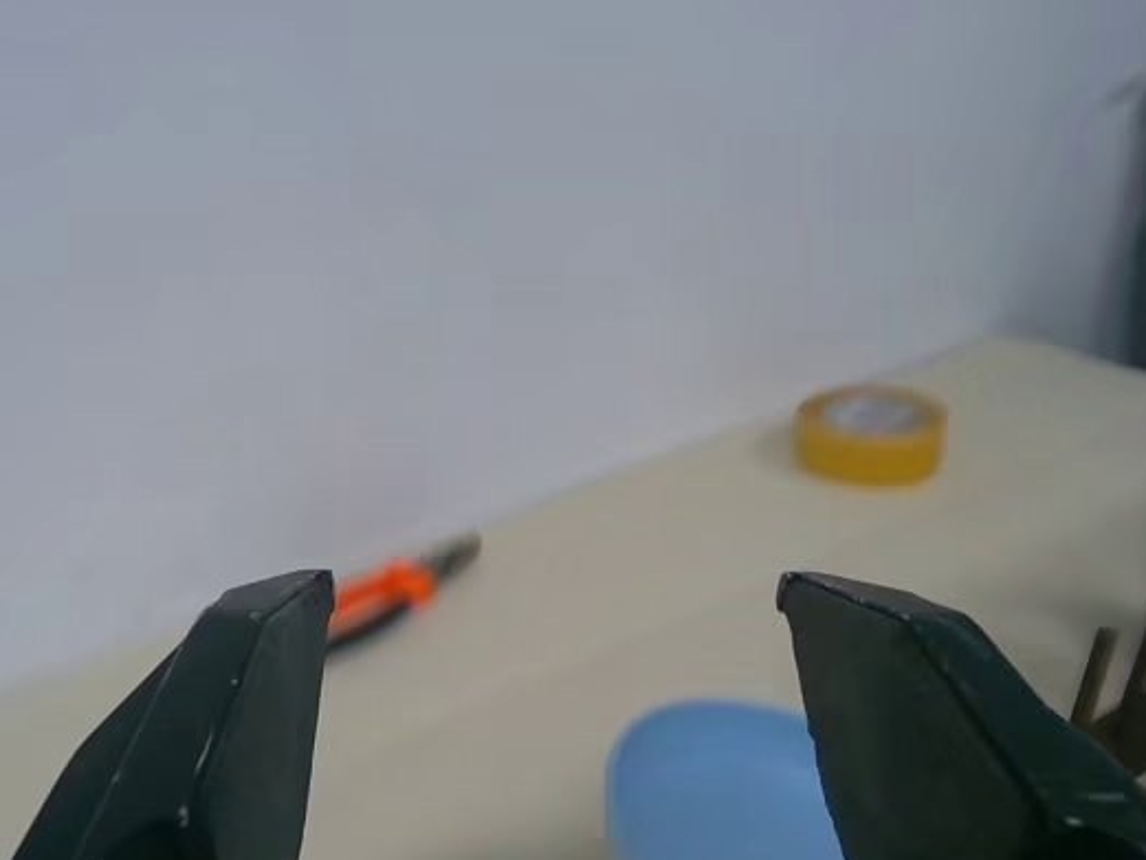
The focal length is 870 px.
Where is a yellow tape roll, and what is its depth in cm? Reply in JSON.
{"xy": [858, 434], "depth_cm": 64.2}
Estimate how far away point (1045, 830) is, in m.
0.060
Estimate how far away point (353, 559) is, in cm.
63.7
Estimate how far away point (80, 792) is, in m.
0.062
